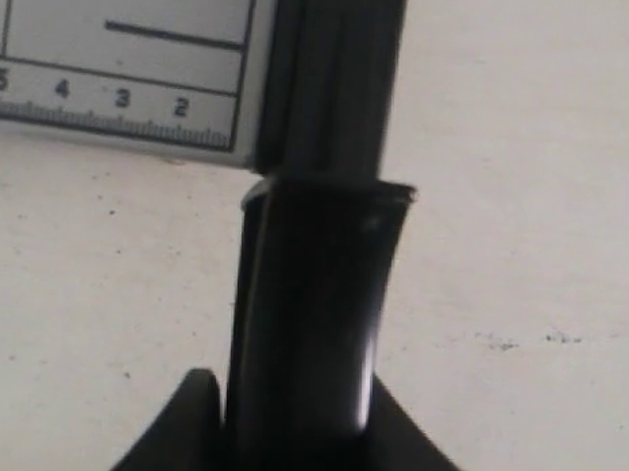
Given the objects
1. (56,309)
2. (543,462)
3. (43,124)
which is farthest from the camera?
(543,462)

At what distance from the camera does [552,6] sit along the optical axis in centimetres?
16.4

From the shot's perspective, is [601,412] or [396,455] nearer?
[396,455]

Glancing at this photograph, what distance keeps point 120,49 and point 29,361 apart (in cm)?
8.0

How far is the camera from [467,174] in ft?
0.540

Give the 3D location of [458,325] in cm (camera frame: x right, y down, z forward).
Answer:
(3.6, 2.3, 16.8)

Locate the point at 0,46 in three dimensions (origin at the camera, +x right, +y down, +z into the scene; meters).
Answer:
(-0.052, -0.031, 0.109)

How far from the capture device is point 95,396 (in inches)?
6.09

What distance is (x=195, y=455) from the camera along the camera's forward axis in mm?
87

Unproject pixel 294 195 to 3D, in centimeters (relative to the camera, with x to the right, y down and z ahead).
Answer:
(-0.3, -0.5, 8.7)

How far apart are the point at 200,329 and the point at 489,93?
9.0cm

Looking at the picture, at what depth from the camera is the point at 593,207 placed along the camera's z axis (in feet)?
0.559

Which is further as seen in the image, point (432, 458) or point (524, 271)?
point (524, 271)

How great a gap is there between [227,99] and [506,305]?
3.64 inches

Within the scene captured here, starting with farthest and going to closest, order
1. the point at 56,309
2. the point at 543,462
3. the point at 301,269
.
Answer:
the point at 543,462, the point at 56,309, the point at 301,269

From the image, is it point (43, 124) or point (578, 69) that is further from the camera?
point (578, 69)

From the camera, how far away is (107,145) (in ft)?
0.373

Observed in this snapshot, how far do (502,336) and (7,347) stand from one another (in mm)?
119

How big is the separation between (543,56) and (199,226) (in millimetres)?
92

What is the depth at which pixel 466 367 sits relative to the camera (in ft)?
0.555

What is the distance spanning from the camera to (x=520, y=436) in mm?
173

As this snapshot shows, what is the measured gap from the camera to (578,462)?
176 millimetres

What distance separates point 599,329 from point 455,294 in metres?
0.039
